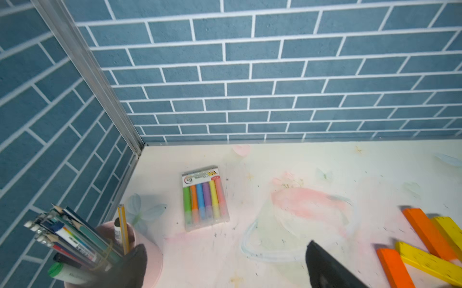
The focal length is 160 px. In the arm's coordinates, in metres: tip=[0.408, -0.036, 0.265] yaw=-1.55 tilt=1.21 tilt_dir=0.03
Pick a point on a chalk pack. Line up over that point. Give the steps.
Chalk pack: at (204, 201)
Spot straight below the gripper: below the picture
Offset right in the picture: about -0.058 m
Offset up in the picture: about 0.154 m
Picture right, in the arm's axes = (cos(yaw), sin(yaw)) = (cos(-1.55), sin(-1.55)) = (0.021, -1.000)
Picture up, in the arm's axes = (-sin(yaw), cos(yaw)) = (1.000, 0.021)
Move = offset right * picture right + offset up * picture up = -0.058 * (0.021, -1.000) + 0.154 * (1.000, 0.021) = (0.153, 0.061) m
Goal = tip + move = (0.408, -0.036) + (0.153, 0.061) = (0.561, 0.025) m
Distance to move = sqrt(0.153^2 + 0.061^2) = 0.165 m
Lined up before moving (within 0.02 m)? 0.165 >= 0.02, so no
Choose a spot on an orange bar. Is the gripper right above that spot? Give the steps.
Orange bar: at (401, 276)
Spot straight below the gripper: below the picture
Offset right in the picture: about 0.297 m
Offset up in the picture: about 0.010 m
Picture right, in the arm's axes = (cos(yaw), sin(yaw)) = (cos(-1.55), sin(-1.55)) = (0.021, -1.000)
Picture up, in the arm's axes = (-sin(yaw), cos(yaw)) = (1.000, 0.021)
Move = offset right * picture right + offset up * picture up = 0.297 * (0.021, -1.000) + 0.010 * (1.000, 0.021) = (0.016, -0.297) m
Goal = tip + move = (0.408, -0.036) + (0.016, -0.297) = (0.424, -0.333) m
Distance to move = sqrt(0.016^2 + (-0.297)^2) = 0.297 m
Lined up (within 0.02 m)? 0.297 >= 0.02, so no
